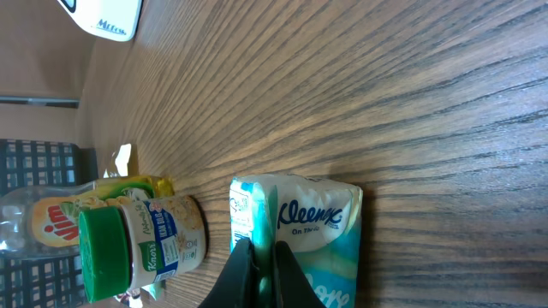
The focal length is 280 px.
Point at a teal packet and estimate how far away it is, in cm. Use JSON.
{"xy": [297, 210], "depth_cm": 9.8}
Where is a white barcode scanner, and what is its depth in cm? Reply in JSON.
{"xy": [107, 17], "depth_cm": 33.3}
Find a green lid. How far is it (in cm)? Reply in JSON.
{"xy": [104, 240], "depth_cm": 18.6}
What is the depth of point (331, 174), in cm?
13.3
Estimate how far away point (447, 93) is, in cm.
9.5
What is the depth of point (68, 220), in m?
0.227
